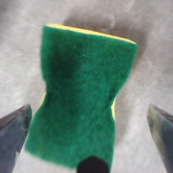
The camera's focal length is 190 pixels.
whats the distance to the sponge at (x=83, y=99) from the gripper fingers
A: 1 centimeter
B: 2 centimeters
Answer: A: 1 centimeter
